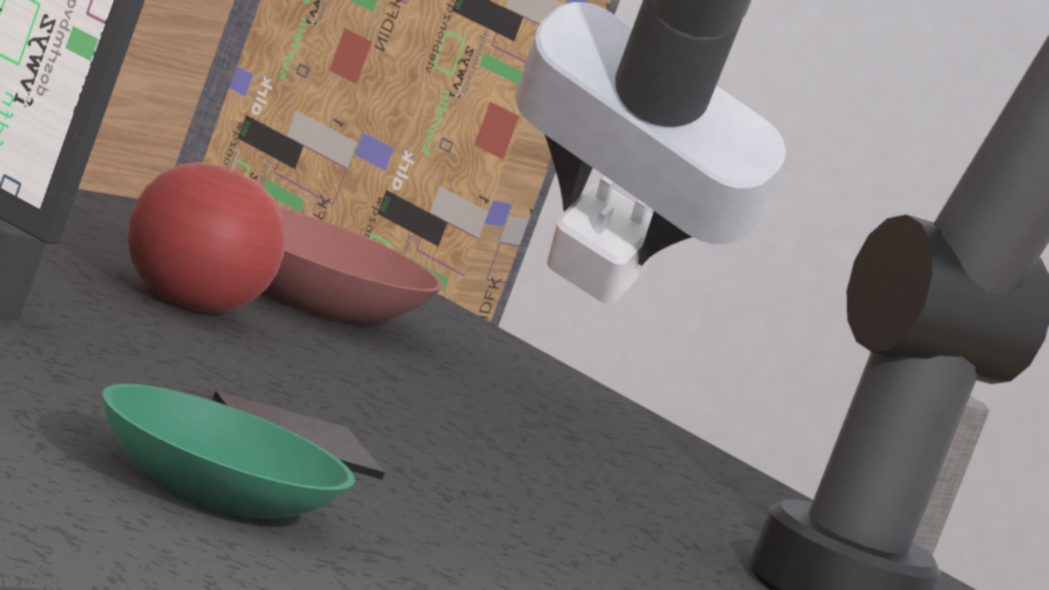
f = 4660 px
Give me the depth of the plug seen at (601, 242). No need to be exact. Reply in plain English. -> The estimated depth of the plug seen at (601, 242) from the camera is 2.4 metres.
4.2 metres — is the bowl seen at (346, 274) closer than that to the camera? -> yep
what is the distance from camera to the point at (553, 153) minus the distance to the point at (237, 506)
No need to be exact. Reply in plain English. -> The additional distance from the camera to the point at (553, 153), beyond the point at (237, 506), is 0.5 metres.
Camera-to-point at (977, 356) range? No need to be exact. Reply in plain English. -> Measured from the camera, the point at (977, 356) is 2.1 metres away.
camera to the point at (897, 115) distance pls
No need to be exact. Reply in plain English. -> The point at (897, 115) is at a depth of 6.0 metres.
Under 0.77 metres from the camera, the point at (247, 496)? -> nope
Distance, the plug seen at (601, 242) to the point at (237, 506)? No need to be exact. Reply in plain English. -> From the plug seen at (601, 242) to the point at (237, 506) it is 0.5 metres.
